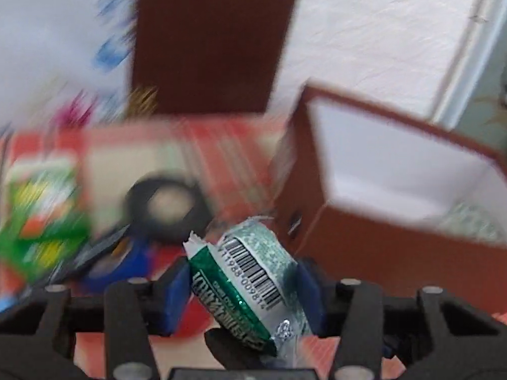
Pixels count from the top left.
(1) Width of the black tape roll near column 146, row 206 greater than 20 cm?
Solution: nope
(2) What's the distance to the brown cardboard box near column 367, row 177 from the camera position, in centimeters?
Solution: About 41.2 cm from the camera.
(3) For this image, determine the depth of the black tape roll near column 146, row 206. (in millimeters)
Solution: Estimated at 302 mm.
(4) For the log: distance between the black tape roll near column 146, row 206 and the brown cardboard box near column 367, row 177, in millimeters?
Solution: Just about 248 mm.
